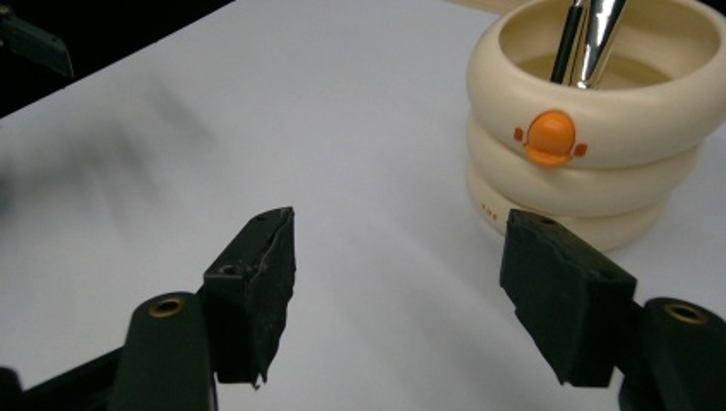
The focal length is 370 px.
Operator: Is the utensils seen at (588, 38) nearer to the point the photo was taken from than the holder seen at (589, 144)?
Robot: Nope
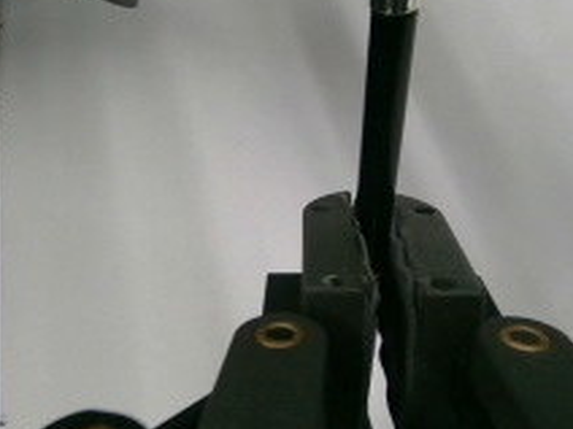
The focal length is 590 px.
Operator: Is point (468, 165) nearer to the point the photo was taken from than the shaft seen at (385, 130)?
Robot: Nope
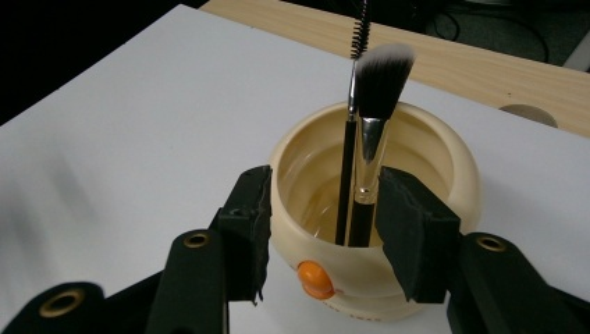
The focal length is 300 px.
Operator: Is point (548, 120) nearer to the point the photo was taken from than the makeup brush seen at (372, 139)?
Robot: Nope
